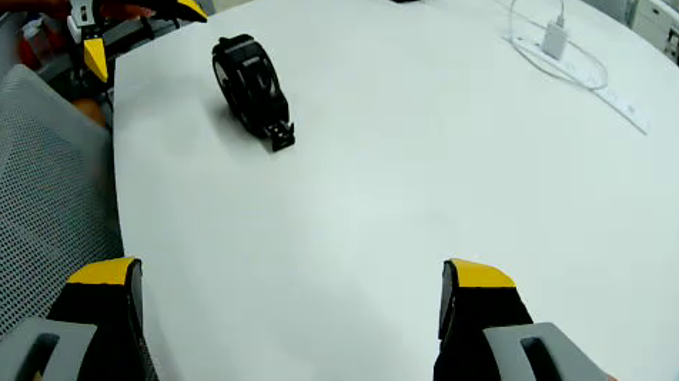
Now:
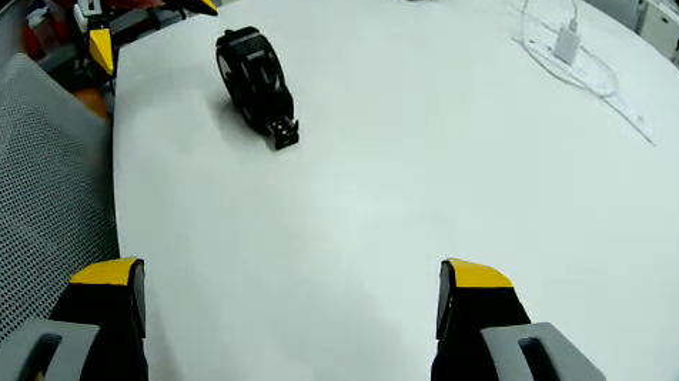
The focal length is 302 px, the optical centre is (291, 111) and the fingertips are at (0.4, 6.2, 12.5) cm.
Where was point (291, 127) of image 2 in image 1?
[287, 130]
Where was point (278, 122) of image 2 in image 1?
[274, 125]
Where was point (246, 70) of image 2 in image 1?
[242, 76]
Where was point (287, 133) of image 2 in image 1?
[283, 136]
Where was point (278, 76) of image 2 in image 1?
[273, 81]
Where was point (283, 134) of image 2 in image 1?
[279, 137]
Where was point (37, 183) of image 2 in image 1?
[40, 191]
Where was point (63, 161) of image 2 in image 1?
[65, 170]
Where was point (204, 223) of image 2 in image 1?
[205, 224]
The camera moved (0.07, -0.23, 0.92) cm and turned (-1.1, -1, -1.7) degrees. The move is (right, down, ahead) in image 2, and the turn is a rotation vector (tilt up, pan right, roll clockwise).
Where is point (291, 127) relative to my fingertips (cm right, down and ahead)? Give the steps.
Same point in image 1: (287, 130)
Lens distortion: small
With the camera's turn undone = (287, 130) rotated by (1.1, 1, 1.7) degrees = (292, 124)
Disparity in y = 124 - 127 = -3 px, too small to triangulate
Depth ≈ 27.0 cm
Right of the camera = (x - centre x) · depth / focal length = (291 - 291) · 27.0 / 302 = 0.0 cm
Down from the camera = (y - centre y) · depth / focal length = (127 - 111) · 27.0 / 302 = 1.4 cm
From the fingertips = (right, down, depth) - fingertips = (0.0, 1.4, 27.0) - (0.4, 6.2, 12.5) = (-0.4, -4.8, 14.5) cm
Would closing now pinch that exact spot? no
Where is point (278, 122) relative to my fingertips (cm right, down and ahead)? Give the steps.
Same point in image 1: (274, 125)
Lens distortion: small
With the camera's turn undone = (274, 125) rotated by (1.1, 1, 1.7) degrees = (279, 119)
Disparity in y = 119 - 122 = -3 px, too small to triangulate
Depth ≈ 27.2 cm
Right of the camera = (x - centre x) · depth / focal length = (278 - 291) · 27.2 / 302 = -1.2 cm
Down from the camera = (y - centre y) · depth / focal length = (122 - 111) · 27.2 / 302 = 1.0 cm
From the fingertips = (right, down, depth) - fingertips = (-1.2, 1.0, 27.2) - (0.4, 6.2, 12.5) = (-1.6, -5.2, 14.7) cm
Would closing now pinch that exact spot? no
